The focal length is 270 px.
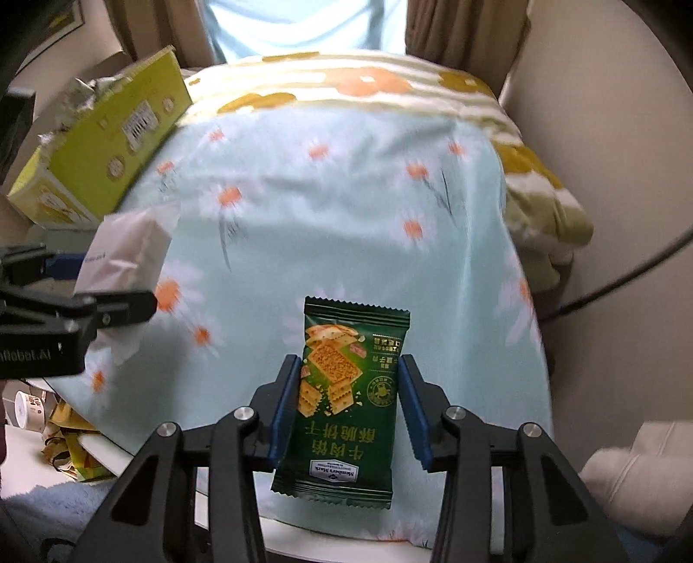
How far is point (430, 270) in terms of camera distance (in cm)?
18.7

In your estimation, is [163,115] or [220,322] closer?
[220,322]

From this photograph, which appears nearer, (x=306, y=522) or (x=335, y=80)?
(x=306, y=522)

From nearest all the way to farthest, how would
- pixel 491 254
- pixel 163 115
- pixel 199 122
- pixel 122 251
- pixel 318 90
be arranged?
pixel 122 251, pixel 491 254, pixel 163 115, pixel 199 122, pixel 318 90

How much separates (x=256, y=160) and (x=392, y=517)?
315mm

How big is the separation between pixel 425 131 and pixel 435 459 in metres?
0.322

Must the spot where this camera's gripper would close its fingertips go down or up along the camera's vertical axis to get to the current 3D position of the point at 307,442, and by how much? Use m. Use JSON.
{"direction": "down", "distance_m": 0.022}

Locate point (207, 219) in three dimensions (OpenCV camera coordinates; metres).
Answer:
(-0.124, -0.069, 0.205)

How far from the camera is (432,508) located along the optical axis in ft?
0.365

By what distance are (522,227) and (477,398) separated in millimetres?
401

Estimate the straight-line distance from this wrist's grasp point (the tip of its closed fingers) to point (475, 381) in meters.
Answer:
0.081

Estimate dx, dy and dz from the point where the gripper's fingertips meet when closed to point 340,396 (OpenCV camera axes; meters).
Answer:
(-0.004, 0.006, -0.022)

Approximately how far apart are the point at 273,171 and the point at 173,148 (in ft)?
0.583

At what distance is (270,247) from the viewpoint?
7.61 inches

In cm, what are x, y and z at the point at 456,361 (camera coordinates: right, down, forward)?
(7.0, 4.1, 15.7)

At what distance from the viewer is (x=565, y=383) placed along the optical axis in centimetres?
49.0

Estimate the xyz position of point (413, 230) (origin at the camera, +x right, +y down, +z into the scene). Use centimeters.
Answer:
(5.2, -5.3, 20.1)

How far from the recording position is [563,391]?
0.490 metres

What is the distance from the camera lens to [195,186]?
0.222m

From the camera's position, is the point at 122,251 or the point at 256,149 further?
the point at 256,149

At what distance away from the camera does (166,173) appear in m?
0.234

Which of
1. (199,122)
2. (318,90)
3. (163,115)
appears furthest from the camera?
(318,90)

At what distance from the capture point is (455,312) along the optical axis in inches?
6.83

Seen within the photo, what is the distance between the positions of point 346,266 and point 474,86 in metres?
1.032

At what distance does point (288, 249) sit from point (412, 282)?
0.308 ft

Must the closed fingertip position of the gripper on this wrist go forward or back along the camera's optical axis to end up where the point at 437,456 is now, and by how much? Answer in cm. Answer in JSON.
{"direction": "back", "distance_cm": 6.8}

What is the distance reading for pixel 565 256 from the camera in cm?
50.7
